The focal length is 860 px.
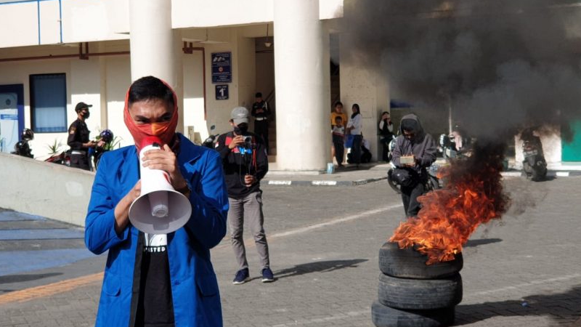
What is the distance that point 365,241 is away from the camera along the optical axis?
12.1 metres

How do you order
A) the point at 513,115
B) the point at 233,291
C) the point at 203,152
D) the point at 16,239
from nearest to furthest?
1. the point at 203,152
2. the point at 513,115
3. the point at 233,291
4. the point at 16,239

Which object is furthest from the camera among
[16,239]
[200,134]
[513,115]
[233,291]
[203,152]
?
[200,134]

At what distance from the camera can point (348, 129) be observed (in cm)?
2387

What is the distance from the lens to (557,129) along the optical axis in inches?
271

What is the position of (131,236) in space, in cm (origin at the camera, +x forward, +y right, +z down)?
(370, -69, 31)

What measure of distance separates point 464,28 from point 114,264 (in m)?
4.03

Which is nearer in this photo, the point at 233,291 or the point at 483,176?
the point at 483,176

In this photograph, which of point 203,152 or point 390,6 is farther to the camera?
point 390,6

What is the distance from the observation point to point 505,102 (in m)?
6.66

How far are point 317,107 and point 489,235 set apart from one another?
936cm

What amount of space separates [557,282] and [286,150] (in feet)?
43.0

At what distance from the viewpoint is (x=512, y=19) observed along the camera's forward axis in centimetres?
662

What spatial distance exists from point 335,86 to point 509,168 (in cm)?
2112

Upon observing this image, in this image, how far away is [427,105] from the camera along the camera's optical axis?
7.22 metres

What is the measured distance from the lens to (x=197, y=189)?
3740 millimetres

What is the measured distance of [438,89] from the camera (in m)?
7.01

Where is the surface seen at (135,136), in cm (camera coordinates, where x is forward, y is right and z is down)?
(365, -66, -12)

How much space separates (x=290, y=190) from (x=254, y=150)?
942 cm

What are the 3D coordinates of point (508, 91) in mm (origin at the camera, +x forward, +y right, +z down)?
(6640, 1687, -560)

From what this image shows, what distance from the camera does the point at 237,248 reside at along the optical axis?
943cm

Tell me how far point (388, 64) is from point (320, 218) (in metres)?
7.78

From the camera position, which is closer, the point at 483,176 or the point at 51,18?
the point at 483,176
